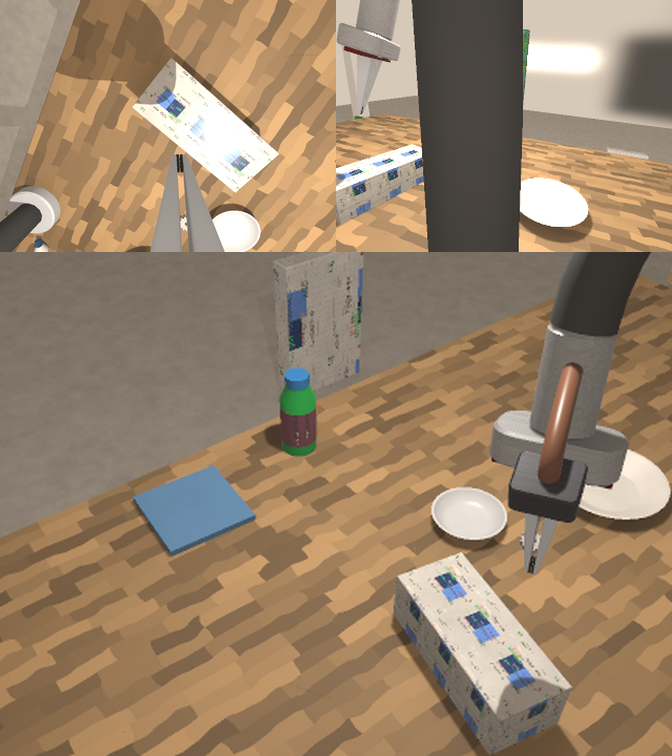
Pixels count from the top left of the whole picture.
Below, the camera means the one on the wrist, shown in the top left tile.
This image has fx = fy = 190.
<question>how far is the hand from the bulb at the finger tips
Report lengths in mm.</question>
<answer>403 mm.</answer>
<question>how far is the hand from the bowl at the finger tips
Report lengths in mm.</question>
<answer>286 mm.</answer>
